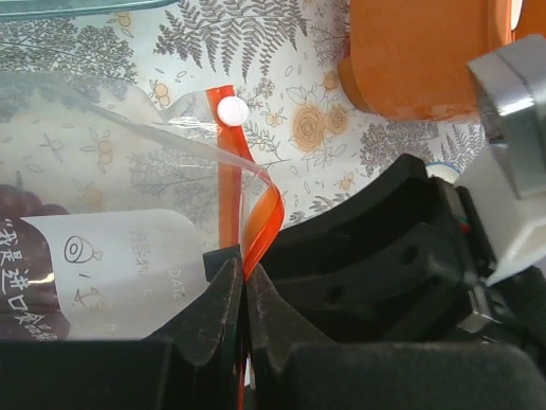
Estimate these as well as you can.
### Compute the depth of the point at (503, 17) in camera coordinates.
27.9 cm

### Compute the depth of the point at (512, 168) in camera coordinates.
14.0 cm

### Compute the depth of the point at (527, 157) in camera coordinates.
13.6 cm

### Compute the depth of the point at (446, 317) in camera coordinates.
14.5 cm

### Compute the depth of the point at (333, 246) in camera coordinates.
19.4 cm

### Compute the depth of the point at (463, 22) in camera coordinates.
30.4 cm

